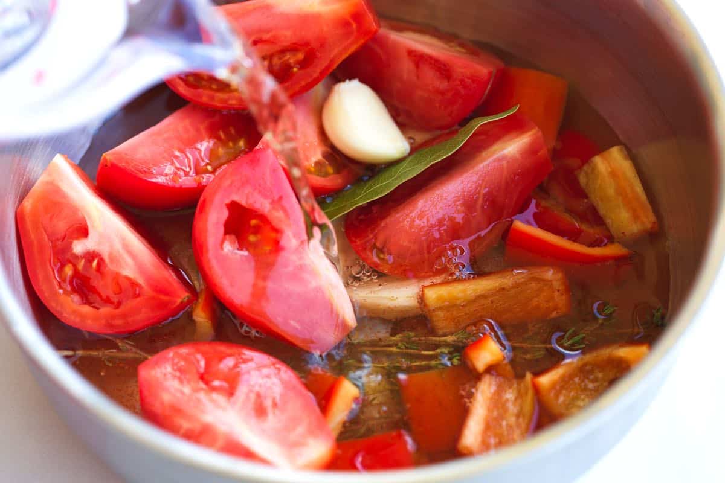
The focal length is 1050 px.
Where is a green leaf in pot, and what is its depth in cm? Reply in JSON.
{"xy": [403, 169], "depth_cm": 31.5}
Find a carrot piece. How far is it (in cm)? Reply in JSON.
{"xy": [497, 298], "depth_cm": 30.2}
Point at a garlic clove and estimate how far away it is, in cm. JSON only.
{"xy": [362, 124], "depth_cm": 32.3}
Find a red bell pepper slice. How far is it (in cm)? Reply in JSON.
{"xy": [559, 246], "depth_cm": 30.7}
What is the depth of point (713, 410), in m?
0.300
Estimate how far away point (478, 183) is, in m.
0.315
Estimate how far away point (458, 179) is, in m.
0.314
